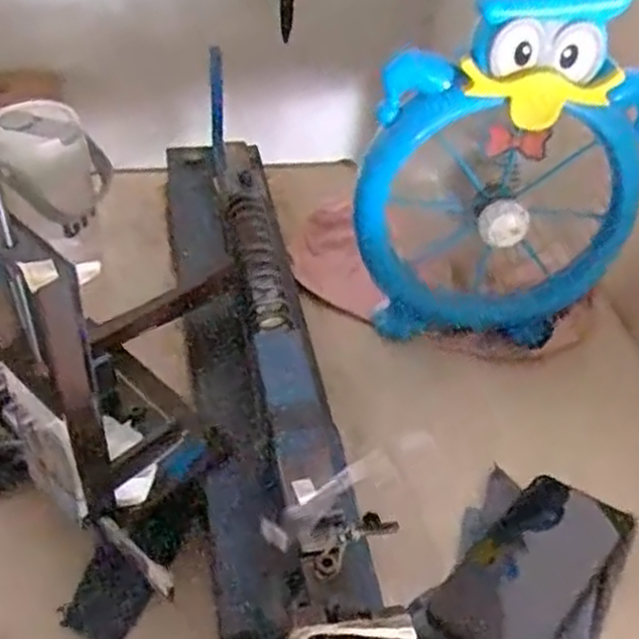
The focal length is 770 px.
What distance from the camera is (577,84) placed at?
1.843ft

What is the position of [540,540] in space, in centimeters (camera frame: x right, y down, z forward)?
(15.5, 15.5, 53.9)

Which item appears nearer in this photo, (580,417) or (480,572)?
(480,572)

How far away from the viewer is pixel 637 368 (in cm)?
68.5

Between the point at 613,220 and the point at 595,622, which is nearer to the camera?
the point at 595,622

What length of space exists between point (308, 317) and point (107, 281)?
217 millimetres

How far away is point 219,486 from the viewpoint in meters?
0.515

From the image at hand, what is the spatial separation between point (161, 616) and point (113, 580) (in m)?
0.041

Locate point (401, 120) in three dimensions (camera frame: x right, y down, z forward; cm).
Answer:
(6.2, -15.0, 59.0)

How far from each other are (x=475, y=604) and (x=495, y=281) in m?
0.303

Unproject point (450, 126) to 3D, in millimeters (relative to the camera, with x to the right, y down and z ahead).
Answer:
(97, -143, 581)

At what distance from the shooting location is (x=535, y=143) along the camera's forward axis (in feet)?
2.000

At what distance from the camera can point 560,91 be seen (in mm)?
562

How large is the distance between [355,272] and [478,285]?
0.416ft

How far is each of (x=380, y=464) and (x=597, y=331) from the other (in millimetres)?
286

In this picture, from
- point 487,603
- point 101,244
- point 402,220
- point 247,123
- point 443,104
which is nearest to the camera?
point 487,603

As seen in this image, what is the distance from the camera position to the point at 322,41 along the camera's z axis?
3.895 feet

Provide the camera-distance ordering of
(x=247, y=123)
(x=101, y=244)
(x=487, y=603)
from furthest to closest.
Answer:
1. (x=247, y=123)
2. (x=101, y=244)
3. (x=487, y=603)

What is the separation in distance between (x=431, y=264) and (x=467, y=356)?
90 millimetres

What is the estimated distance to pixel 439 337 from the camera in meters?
0.704

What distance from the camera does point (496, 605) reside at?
1.635 ft

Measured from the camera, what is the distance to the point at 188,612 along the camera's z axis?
0.492 meters

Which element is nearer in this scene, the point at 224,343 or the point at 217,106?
the point at 224,343
